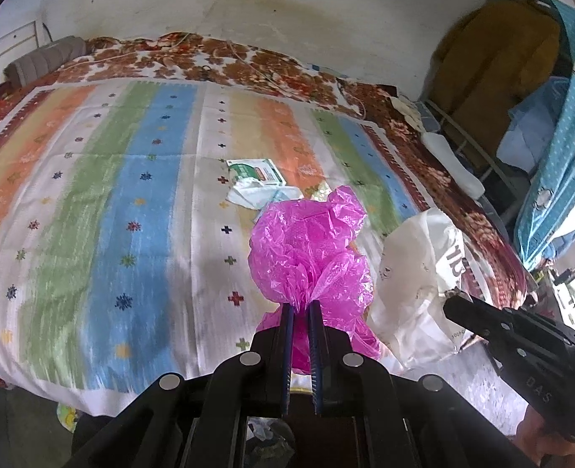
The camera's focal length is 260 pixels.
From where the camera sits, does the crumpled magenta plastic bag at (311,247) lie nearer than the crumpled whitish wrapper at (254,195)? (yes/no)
Yes.
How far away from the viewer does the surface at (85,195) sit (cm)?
Roughly 33.0 centimetres.
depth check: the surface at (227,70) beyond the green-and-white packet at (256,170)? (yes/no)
Yes.
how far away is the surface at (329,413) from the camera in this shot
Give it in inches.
Roughly 2.4 inches.
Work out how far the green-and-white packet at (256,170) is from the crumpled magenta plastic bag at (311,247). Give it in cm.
Roughly 37.6 centimetres.
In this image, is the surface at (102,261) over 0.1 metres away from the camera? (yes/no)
Yes.
